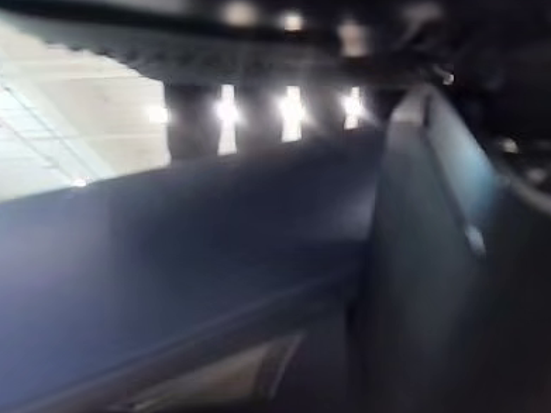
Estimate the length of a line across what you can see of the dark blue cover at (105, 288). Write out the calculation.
True size ≈ 3.5 cm
Endpoints: (84, 187), (129, 395)
Apparent size = √((129 - 84)² + (395 - 187)²) = 213 px
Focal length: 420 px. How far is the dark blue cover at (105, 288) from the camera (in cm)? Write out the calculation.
Distance = focal length · true size / apparent size = 420 · 3.5 / 213 = 6.9 cm
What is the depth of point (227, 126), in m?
0.090
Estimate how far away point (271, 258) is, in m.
0.071
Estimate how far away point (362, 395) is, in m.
0.070
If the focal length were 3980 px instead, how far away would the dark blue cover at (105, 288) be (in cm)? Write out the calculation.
Distance = focal length · true size / apparent size = 3980 · 3.5 / 213 = 65.4 cm
